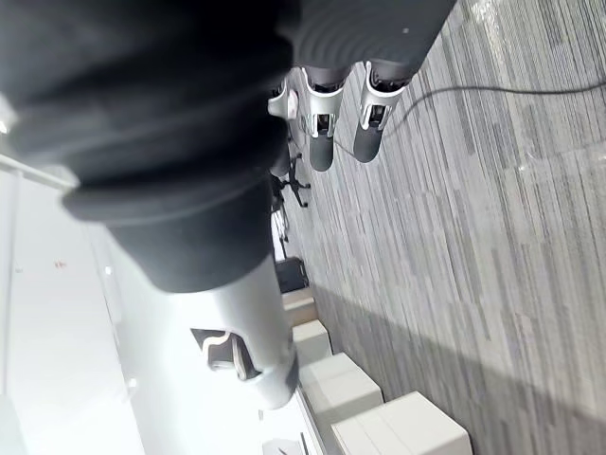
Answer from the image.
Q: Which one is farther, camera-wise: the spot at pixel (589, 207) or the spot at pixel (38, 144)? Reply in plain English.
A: The spot at pixel (589, 207) is further.
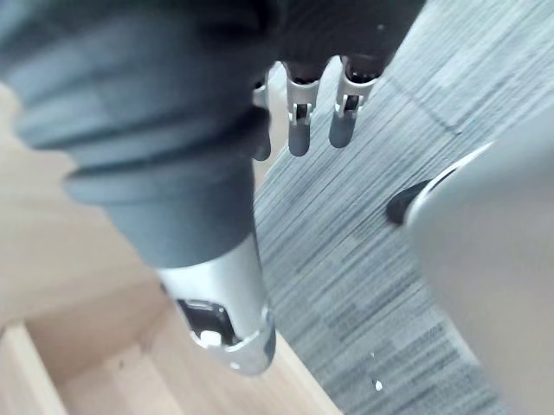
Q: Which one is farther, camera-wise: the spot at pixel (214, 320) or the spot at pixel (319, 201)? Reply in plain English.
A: The spot at pixel (319, 201) is further.
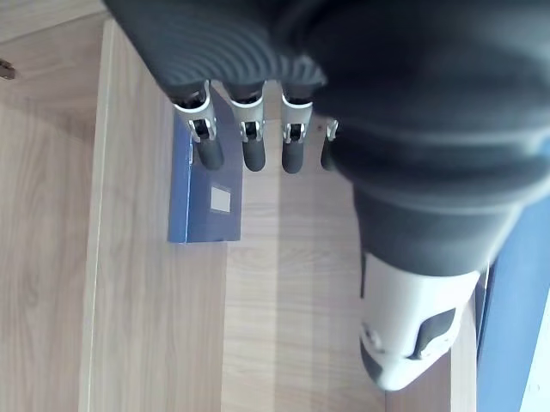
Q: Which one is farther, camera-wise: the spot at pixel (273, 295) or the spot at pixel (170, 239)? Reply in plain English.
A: The spot at pixel (273, 295) is further.
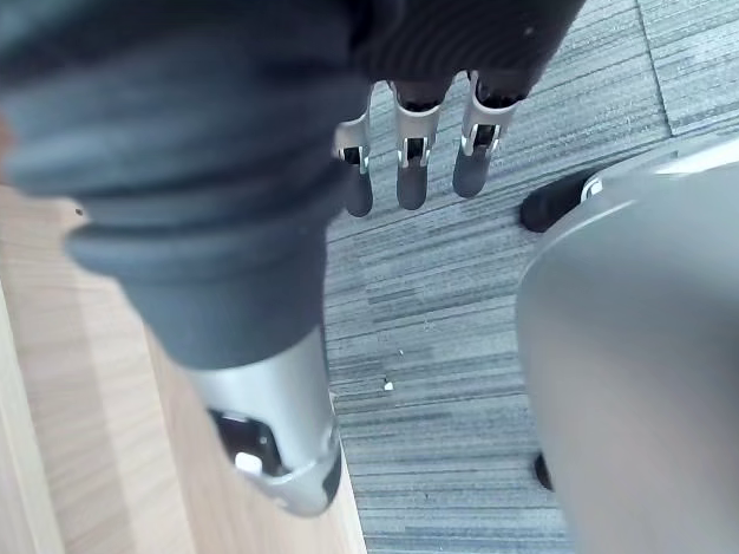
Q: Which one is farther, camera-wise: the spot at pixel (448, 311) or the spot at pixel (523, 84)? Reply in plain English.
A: The spot at pixel (448, 311) is further.
